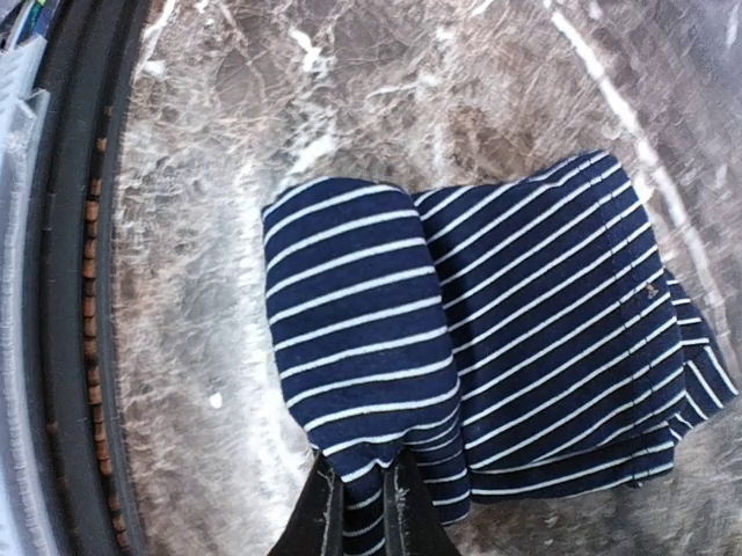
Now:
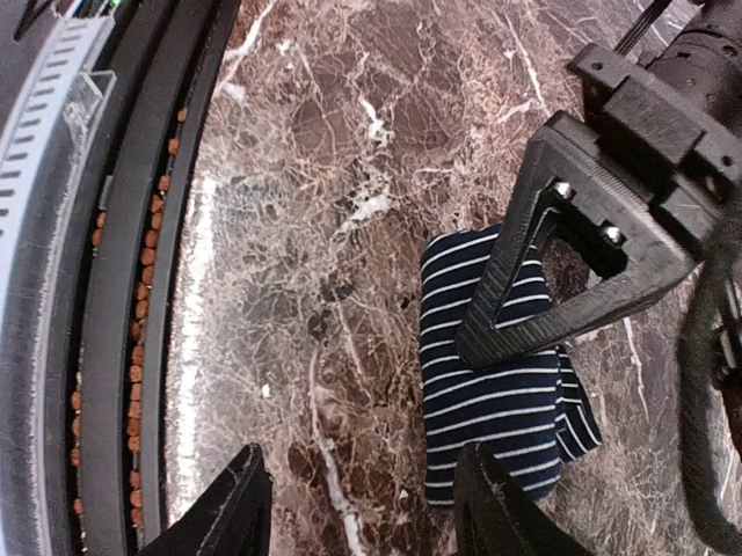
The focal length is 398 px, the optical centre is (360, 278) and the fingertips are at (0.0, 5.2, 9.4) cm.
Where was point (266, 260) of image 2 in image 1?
[198, 246]
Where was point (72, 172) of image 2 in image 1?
[18, 200]
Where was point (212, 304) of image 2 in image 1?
[151, 308]
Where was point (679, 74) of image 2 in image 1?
out of view
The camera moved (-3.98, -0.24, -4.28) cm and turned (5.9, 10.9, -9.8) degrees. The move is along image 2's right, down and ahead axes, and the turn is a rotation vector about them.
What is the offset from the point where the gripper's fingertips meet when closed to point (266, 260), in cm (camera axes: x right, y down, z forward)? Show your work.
In image 1: (198, 246)
Lens distortion: small
With the camera's turn undone = (198, 246) rotated by (-5.9, -10.9, 9.8) degrees = (108, 249)
Disparity in x = 108 - 266 = -158 px
Pixels from centre = 108 - 360 = -252 px
Depth = (focal length * move right - pixels from centre * move ahead) / disparity = (398 * (-3.98) - (-252) * (-4.28)) / (-158) = (-1584.04 - 1078.56) / (-158) = -2662.6 / (-158) = 16.9 cm
Right of the camera = (x - centre x) * depth / focal length = (266 - 360) * 16.9 / 398 = -4.0 cm
Down from the camera = (y - centre y) * depth / focal length = (260 - 278) * 16.9 / 398 = -0.8 cm
Offset = (right, down, depth) - fingertips = (-4.0, -0.8, 16.9) - (0.0, 5.2, 9.4) = (-4.0, -6.0, 7.5) cm
Would closing now pinch that exact spot? no
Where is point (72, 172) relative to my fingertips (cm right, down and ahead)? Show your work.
In image 1: (18, 200)
Lens distortion: too large to triangulate
Estimated depth ~ 15.3 cm
Right of the camera ~ -14.0 cm
Down from the camera ~ -5.1 cm
Offset = (right, down, depth) - fingertips = (-14.0, -5.1, 15.3) - (0.0, 5.2, 9.4) = (-14.0, -10.3, 5.9) cm
Would closing now pinch that exact spot? no
